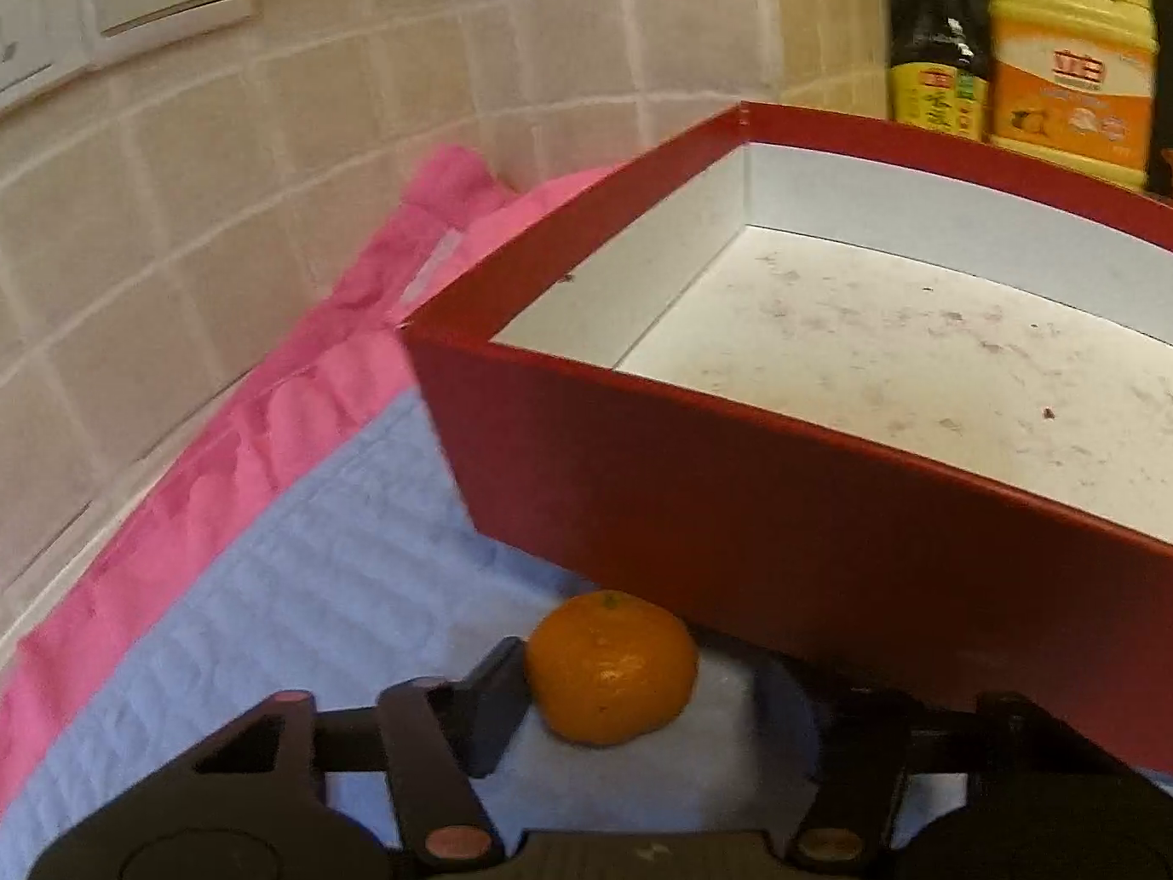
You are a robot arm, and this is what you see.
**Question:** If I put my fingers on the right side of the yellow jug, from the camera's view, are they between the yellow jug and the small orange @ (x=610, y=659)?
**Answer:** no

**Question:** If you edit the photo so the small orange @ (x=610, y=659) and the yellow jug trade places, would the yellow jug then be on the right or left of the small orange @ (x=610, y=659)?
**Answer:** left

**Question:** If this were one lens of a stereo pair, which would show the larger disparity between left and right images: the yellow jug or the small orange @ (x=610, y=659)?
**Answer:** the small orange

**Question:** If the robot grabbed at the view's centre and missed the red box @ (x=912, y=571), on which side of the red box @ (x=912, y=571) did that attempt land, left or right?
**Answer:** left

